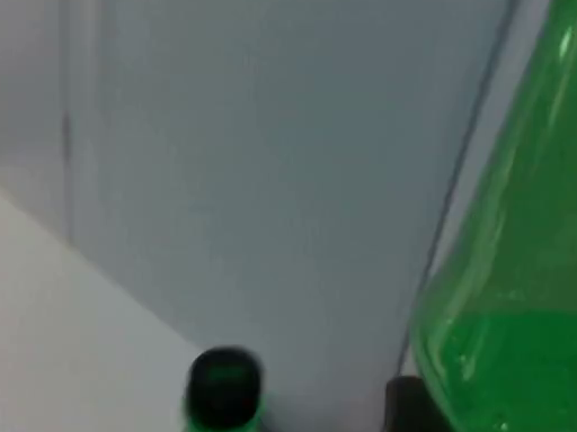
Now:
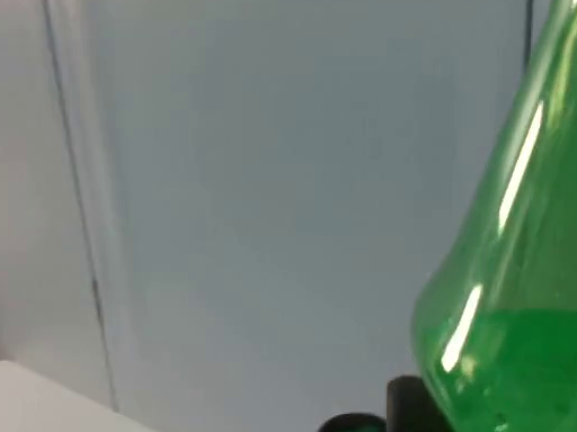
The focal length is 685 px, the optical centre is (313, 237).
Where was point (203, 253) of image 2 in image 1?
[163, 112]
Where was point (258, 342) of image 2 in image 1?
[207, 207]
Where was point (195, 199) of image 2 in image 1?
[160, 57]
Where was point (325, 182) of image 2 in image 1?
[284, 70]
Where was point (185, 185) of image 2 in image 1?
[151, 39]
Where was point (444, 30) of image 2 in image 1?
out of view
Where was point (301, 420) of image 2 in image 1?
[238, 283]
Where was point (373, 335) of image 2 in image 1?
[310, 225]
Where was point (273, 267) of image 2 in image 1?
[227, 141]
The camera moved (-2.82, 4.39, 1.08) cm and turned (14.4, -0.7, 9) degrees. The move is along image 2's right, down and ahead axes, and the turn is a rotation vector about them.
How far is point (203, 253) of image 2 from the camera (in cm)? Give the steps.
Match in image 1: (163, 112)
Lens distortion: small
With the camera's turn undone = (163, 112) rotated by (-14.4, 0.7, -9) degrees = (169, 309)
Disparity in y = 309 - 253 = 56 px
Pixels from centre = 309 - 237 = 72 px
Depth = (focal length * move down - pixels from centre * move ahead) / disparity = (685 * 4.39 - 72 * 1.08) / 56 = (3007.15 - 77.76) / 56 = 2929.39 / 56 = 52.3 cm
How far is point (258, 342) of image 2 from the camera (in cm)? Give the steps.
Match in image 1: (207, 207)
Lens distortion: small
With the camera's turn undone = (207, 207) rotated by (-14.4, 0.7, -9) degrees = (223, 397)
Disparity in y = 397 - 342 = 55 px
Pixels from centre = 397 - 237 = 160 px
Depth = (focal length * move down - pixels from centre * move ahead) / disparity = (685 * 4.39 - 160 * 1.08) / 55 = (3007.15 - 172.8) / 55 = 2834.35 / 55 = 51.5 cm
